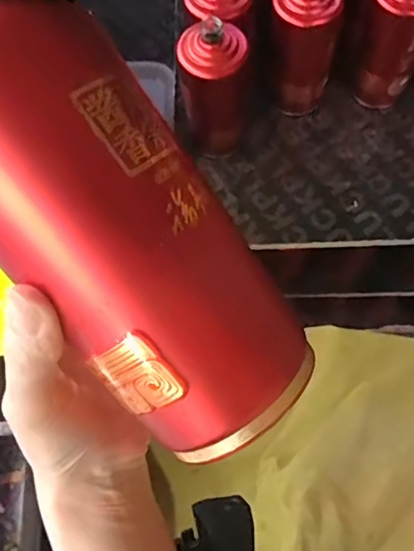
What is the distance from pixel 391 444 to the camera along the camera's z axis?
350 millimetres

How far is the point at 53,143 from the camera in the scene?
0.569ft

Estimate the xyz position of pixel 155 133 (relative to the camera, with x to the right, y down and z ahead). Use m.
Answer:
(-0.018, -0.050, 0.178)

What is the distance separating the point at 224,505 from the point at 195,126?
0.518 metres

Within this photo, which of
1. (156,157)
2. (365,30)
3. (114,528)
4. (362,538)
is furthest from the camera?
(365,30)

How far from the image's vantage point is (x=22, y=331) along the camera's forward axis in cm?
17.8

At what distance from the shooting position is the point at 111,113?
167 mm

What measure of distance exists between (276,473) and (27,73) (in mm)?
394

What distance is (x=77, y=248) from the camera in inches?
7.09

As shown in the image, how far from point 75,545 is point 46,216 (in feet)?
0.517

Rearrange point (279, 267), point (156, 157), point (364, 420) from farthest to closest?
point (279, 267), point (364, 420), point (156, 157)

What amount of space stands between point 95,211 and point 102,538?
0.526 feet

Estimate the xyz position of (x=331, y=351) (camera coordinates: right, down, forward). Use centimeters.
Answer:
(13.1, 8.0, 52.4)

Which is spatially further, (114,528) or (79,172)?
(114,528)

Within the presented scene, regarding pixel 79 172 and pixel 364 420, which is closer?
pixel 79 172

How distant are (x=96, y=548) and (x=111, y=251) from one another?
5.90 inches

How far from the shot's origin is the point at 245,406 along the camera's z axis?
19.8cm

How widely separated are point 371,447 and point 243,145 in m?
0.491

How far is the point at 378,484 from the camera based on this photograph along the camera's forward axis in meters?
0.328

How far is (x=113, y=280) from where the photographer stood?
0.183m

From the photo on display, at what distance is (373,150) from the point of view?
0.728 meters

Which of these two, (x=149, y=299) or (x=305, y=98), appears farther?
(x=305, y=98)

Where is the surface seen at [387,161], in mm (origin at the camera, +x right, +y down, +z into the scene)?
(259, -164, 719)
